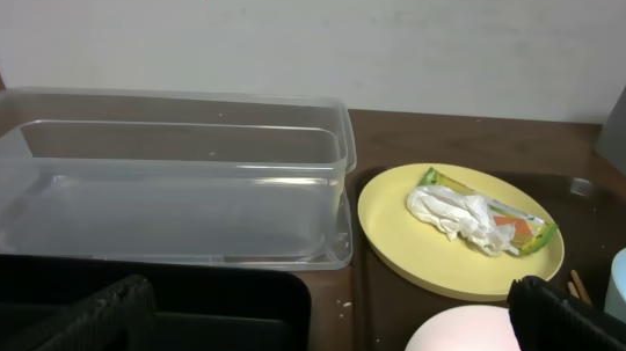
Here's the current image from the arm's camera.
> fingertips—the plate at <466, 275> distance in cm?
25.6 cm
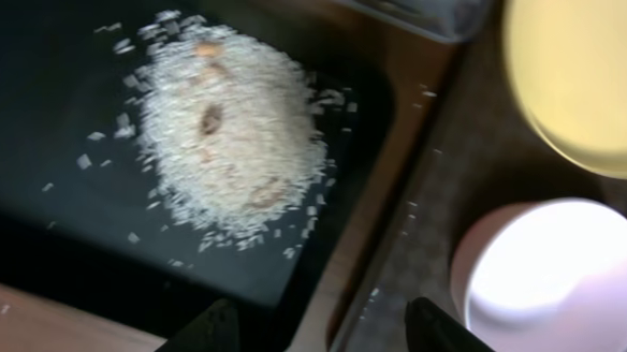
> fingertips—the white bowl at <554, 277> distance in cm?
23.4 cm
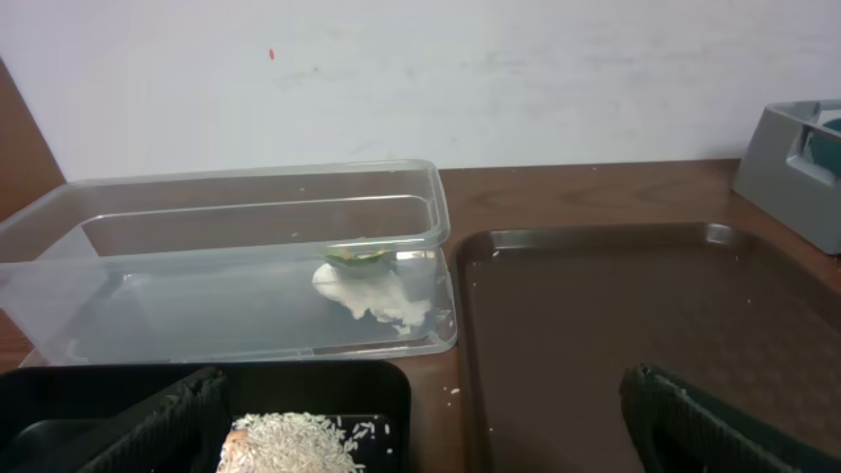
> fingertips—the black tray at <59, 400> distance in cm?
30.8 cm
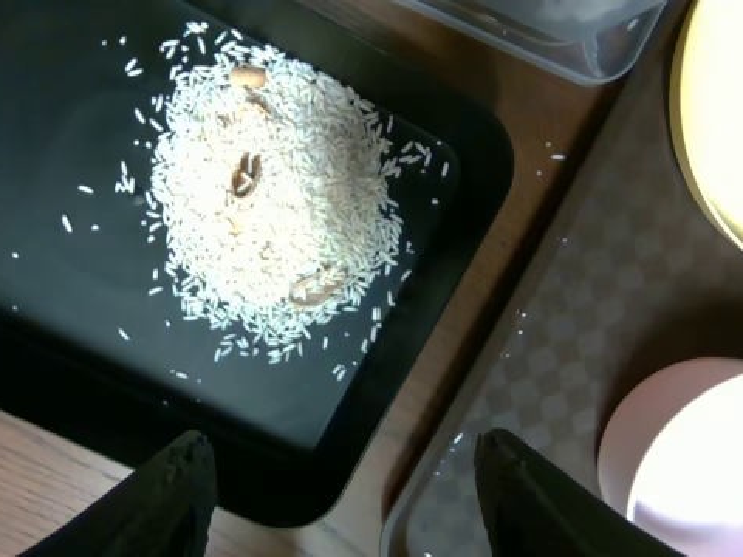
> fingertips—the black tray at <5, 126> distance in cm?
21.2 cm
